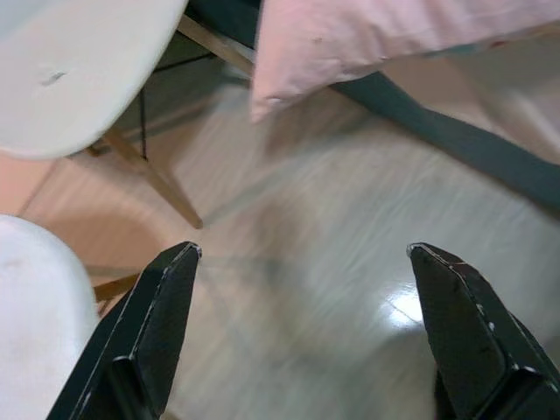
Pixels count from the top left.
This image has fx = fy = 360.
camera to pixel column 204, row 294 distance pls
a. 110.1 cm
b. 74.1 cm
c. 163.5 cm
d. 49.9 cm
b.
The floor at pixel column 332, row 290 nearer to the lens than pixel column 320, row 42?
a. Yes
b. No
b.
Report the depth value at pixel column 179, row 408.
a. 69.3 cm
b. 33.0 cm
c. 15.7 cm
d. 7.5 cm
a.
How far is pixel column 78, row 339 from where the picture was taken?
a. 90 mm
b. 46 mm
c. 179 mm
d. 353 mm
d.
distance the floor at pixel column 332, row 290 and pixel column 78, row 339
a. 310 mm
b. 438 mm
b.
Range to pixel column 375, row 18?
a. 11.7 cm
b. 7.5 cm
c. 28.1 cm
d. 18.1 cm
c.
